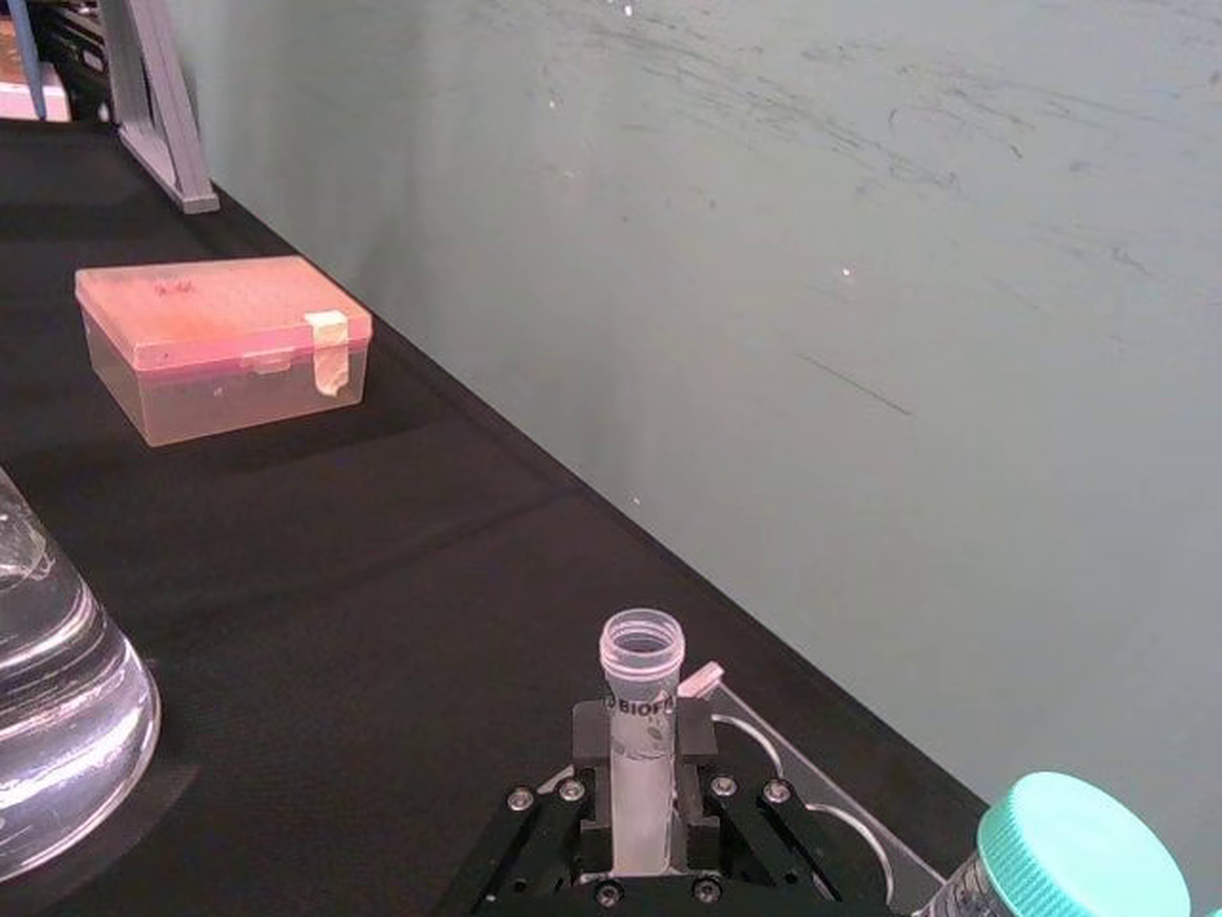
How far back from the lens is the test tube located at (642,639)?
15.0 cm
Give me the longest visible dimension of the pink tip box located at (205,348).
13.5 cm
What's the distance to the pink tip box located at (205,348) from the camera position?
34.1 cm
